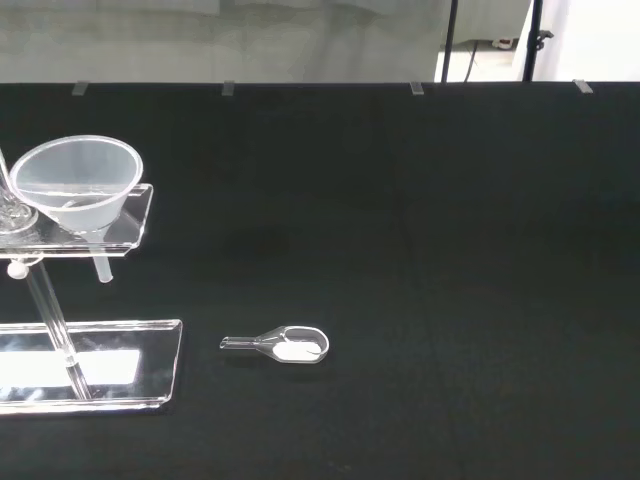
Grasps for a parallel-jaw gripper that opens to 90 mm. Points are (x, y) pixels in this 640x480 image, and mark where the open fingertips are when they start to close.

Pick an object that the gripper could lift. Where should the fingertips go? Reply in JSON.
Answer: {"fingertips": [[252, 338], [339, 344]]}

